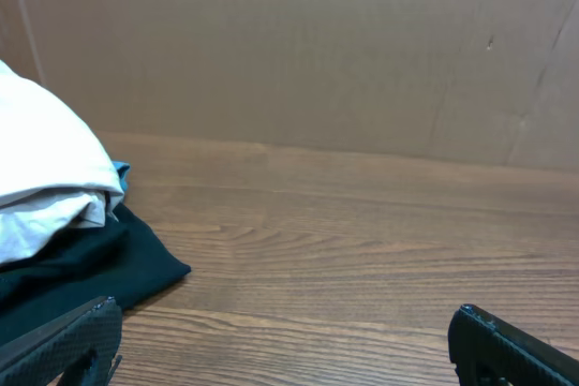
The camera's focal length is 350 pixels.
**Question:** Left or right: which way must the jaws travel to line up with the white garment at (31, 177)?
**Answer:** left

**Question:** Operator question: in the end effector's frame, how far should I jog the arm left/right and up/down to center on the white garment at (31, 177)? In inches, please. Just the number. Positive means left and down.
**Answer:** 7.0, 0.9

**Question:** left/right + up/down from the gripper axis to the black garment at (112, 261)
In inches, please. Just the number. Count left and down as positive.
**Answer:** 5.8, 4.2

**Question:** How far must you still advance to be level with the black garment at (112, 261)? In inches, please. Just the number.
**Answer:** 6.5

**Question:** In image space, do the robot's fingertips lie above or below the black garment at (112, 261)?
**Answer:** below

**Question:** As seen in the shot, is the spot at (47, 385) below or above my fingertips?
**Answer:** below

